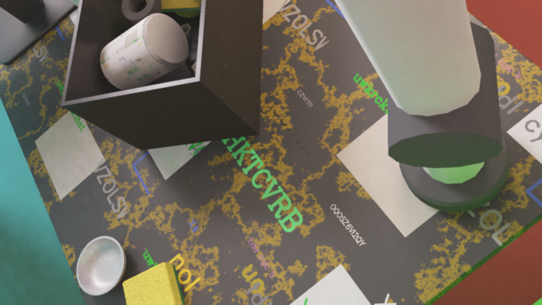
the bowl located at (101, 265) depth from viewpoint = 0.741 meters
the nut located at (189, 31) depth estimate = 0.814 meters
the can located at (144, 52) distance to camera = 0.645 meters
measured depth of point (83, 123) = 0.855 meters
